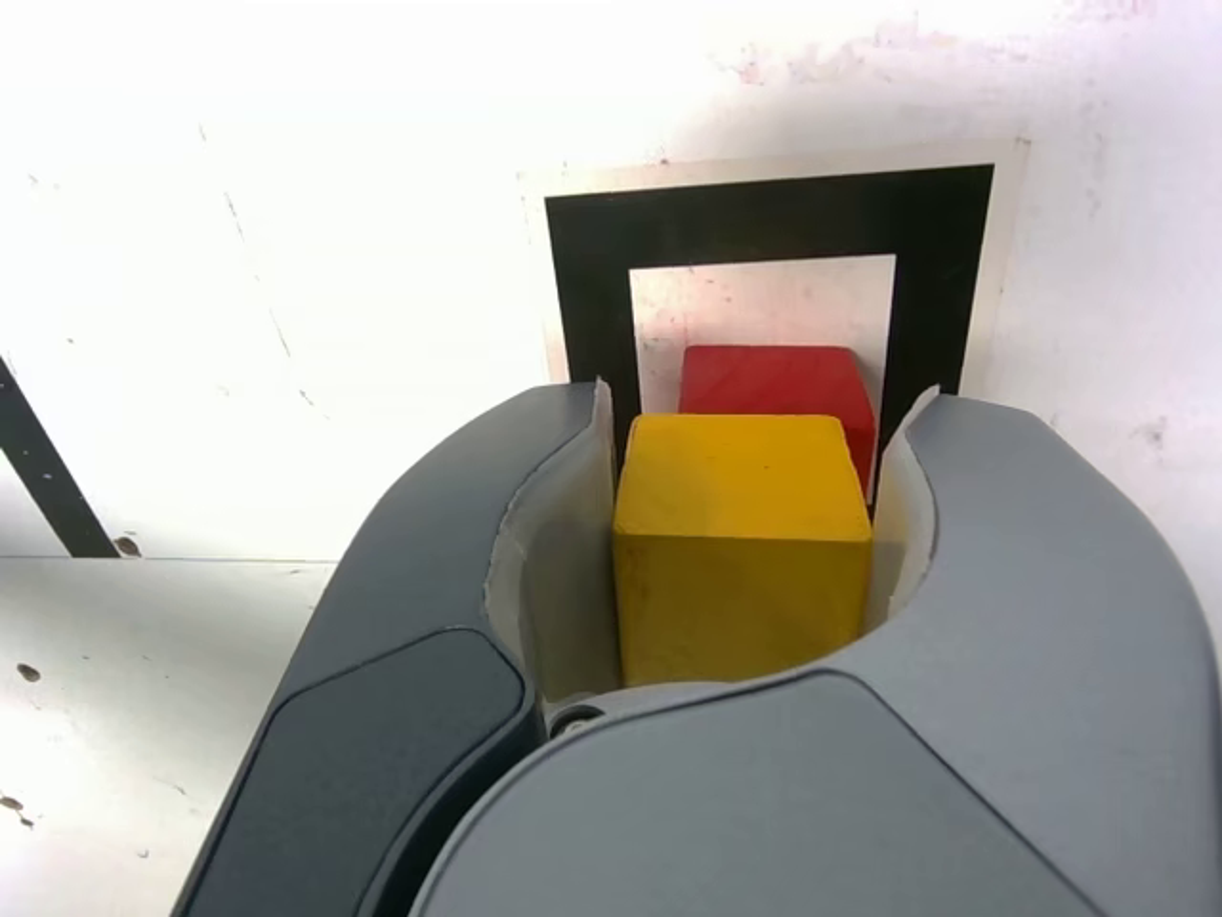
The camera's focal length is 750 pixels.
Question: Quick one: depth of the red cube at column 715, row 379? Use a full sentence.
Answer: The image puts the red cube at column 715, row 379 at a depth of 17.4 centimeters.

